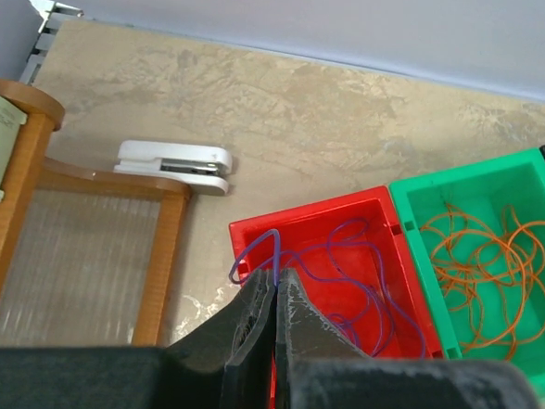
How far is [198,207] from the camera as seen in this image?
379 millimetres

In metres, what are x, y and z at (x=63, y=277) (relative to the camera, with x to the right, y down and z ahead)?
(-0.187, 0.066, 0.367)

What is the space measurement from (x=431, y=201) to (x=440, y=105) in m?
0.13

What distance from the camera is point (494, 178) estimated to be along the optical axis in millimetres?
301

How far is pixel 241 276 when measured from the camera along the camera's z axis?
0.28 metres

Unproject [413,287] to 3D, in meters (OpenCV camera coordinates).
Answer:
(0.097, 0.057, 0.266)

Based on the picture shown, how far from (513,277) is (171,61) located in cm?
39.4

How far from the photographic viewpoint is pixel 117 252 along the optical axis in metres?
0.37

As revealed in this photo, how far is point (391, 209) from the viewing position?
0.28 meters

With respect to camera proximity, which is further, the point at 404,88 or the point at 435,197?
the point at 404,88

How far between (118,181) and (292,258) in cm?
16.5

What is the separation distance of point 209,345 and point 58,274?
0.34 metres

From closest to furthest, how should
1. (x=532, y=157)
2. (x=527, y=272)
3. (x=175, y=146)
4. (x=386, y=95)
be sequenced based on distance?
(x=532, y=157) < (x=527, y=272) < (x=175, y=146) < (x=386, y=95)

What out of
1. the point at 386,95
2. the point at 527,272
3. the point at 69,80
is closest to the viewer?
the point at 527,272

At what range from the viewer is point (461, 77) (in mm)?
400

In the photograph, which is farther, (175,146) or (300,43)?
(300,43)

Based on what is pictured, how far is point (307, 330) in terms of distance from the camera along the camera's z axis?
0.280 feet

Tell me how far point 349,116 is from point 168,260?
0.724 ft

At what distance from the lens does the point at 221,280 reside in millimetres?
357

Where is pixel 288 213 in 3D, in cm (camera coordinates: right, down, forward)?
(1.2, 0.7, 28.8)

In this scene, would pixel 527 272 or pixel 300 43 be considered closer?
pixel 527 272

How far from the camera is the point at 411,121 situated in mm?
390

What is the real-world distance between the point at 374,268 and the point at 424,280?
82 millimetres
